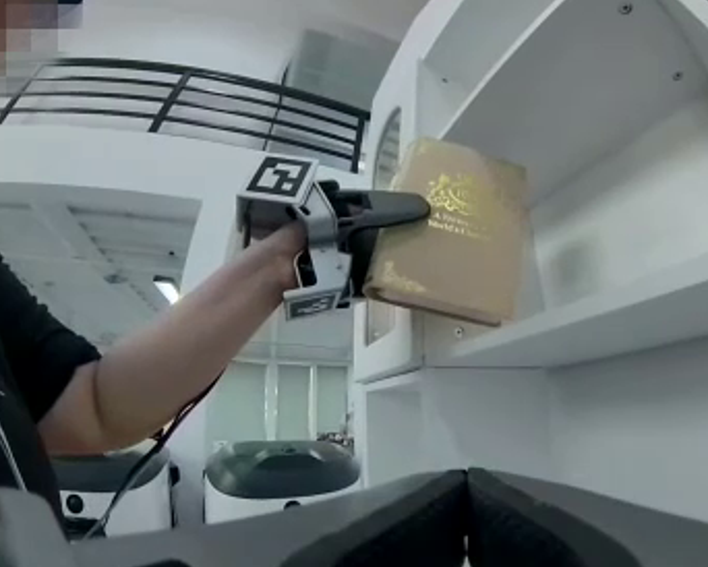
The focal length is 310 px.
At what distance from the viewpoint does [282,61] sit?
9.384ft

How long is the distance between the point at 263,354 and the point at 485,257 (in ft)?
20.07

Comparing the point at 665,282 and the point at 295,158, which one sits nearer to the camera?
the point at 665,282

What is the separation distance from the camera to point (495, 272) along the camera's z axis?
1.055ft

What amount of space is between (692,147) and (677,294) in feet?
1.09

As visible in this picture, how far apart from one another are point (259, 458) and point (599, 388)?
931 millimetres

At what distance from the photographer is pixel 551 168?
433mm

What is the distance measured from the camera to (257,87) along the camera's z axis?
2.69 metres

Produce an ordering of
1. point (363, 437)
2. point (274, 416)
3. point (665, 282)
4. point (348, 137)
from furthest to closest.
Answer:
1. point (274, 416)
2. point (348, 137)
3. point (363, 437)
4. point (665, 282)

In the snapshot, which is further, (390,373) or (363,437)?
(363,437)

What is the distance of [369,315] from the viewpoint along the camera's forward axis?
602mm

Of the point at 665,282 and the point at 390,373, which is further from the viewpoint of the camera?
the point at 390,373

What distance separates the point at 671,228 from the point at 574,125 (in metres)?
0.20

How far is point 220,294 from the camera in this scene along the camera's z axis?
308 millimetres

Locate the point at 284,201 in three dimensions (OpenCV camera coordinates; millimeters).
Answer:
(-65, -75, 303)

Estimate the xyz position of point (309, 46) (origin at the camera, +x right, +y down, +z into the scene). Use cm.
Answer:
(-56.7, -225.3, 282.3)

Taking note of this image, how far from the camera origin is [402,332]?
1.376ft

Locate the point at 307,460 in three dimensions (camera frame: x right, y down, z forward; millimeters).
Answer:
(-171, 533, 913)

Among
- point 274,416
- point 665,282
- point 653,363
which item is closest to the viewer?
point 665,282

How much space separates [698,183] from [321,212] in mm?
447

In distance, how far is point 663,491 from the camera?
19.7 centimetres

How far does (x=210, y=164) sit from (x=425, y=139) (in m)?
1.98

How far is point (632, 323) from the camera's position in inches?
6.56
